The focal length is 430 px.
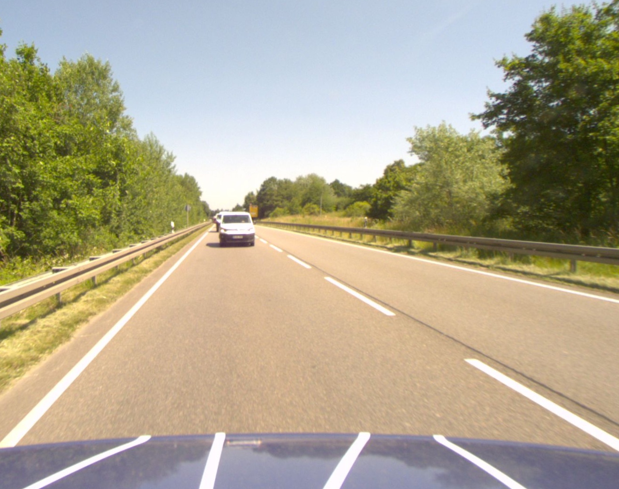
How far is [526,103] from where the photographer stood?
55.5 feet

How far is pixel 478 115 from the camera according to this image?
58.6 feet

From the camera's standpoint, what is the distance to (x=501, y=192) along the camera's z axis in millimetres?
21662

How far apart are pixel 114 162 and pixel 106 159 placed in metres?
0.55

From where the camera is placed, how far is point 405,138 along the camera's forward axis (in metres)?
25.0

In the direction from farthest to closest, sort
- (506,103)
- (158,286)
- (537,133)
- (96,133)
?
(96,133), (506,103), (537,133), (158,286)

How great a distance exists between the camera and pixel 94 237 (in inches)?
612

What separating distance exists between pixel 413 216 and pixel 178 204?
72.2 feet

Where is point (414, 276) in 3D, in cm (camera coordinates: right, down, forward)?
(234, 76, 1121)

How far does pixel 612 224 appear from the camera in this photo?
1620 centimetres

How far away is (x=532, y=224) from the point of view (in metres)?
18.4

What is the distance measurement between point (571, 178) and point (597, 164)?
2.80 feet

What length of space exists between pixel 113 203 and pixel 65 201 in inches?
94.8

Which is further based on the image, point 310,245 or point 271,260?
point 310,245

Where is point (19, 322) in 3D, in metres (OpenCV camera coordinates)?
(-3.42, 0.93, 4.47)

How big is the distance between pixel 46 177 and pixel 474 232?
1772cm

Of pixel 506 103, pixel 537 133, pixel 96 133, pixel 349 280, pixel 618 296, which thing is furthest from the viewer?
pixel 96 133

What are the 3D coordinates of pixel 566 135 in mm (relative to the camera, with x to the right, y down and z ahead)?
(8168, -3654, 16133)

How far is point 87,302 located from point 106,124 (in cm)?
1557

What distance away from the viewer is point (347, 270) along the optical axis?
1241 centimetres

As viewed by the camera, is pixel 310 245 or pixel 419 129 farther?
pixel 419 129

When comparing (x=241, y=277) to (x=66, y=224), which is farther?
(x=66, y=224)

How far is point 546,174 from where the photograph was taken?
16.9 metres
